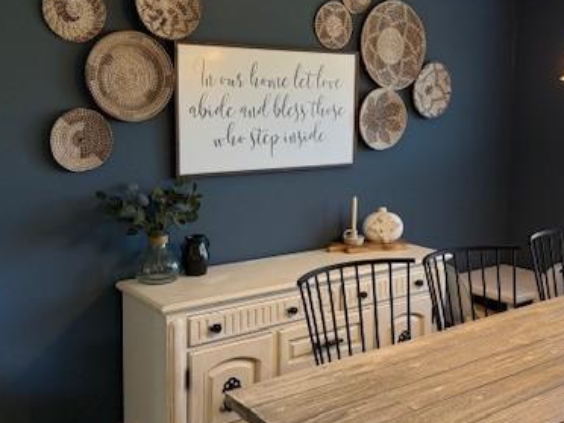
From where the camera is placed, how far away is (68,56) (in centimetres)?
266

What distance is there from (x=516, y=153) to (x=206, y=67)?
2.23m

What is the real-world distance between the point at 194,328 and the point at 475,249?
112 centimetres

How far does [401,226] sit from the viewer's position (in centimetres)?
347

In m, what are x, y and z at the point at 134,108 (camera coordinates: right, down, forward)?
(-0.59, -0.42, 2.77)

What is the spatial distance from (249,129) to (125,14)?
2.37 feet

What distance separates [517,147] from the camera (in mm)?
4209

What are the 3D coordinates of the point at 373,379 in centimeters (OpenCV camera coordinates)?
(24, 44, 182)

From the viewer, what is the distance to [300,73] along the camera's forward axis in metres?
3.20

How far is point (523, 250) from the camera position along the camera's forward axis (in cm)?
419

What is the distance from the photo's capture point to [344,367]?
1904mm

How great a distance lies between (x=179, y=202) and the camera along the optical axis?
9.23 feet

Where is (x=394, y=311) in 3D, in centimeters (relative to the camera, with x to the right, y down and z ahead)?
(51, 45, 309)

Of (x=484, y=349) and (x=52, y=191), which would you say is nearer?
(x=484, y=349)

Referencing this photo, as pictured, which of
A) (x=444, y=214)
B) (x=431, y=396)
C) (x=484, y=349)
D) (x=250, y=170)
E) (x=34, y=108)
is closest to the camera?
(x=431, y=396)

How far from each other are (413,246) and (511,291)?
2.16 ft

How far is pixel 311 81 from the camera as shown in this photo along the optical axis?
325cm

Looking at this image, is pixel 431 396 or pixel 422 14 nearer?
pixel 431 396

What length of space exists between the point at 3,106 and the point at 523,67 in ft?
9.84

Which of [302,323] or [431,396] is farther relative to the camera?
[302,323]

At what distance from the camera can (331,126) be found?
3.35 metres

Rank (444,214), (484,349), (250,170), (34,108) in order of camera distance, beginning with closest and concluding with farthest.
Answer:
(484,349)
(34,108)
(250,170)
(444,214)

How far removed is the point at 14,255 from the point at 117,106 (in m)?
0.69
